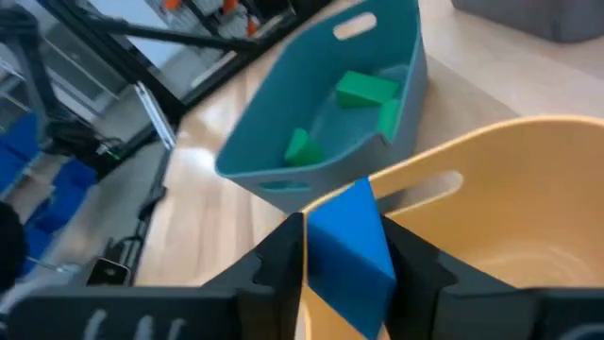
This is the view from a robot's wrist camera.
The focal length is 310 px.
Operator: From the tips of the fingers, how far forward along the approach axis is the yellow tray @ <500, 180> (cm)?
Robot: 3.2 cm.
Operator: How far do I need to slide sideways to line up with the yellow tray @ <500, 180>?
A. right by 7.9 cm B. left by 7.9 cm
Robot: A
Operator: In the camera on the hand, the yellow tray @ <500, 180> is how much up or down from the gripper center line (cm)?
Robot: Up by 0.4 cm.
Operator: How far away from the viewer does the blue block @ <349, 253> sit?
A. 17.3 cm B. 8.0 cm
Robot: B
